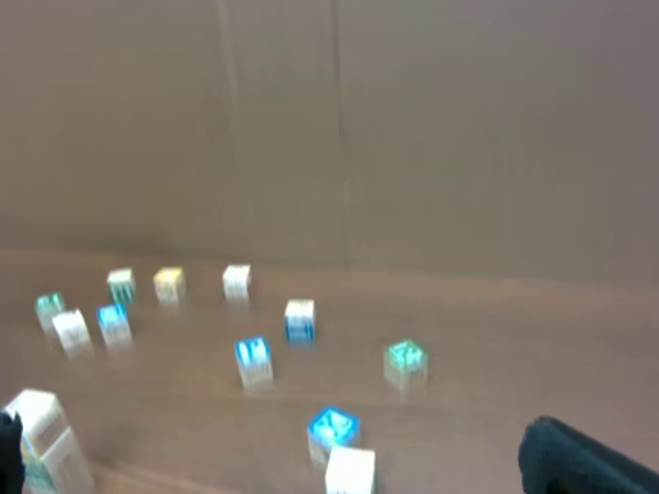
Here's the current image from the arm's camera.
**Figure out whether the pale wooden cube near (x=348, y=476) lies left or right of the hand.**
From what I can see, right.

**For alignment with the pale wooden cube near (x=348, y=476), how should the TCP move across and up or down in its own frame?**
Move the gripper 0.041 m to the right and 0.199 m down.

